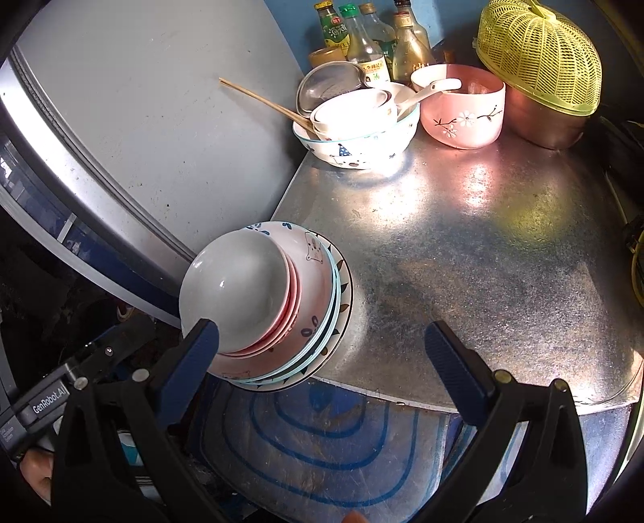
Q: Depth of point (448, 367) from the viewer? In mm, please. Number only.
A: 80
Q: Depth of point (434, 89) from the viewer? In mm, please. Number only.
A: 225
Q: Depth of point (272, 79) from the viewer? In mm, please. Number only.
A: 396
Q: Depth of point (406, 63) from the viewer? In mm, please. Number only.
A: 316
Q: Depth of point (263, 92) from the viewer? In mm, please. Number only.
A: 384
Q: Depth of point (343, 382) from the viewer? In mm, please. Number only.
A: 219
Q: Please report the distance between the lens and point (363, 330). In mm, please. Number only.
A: 241
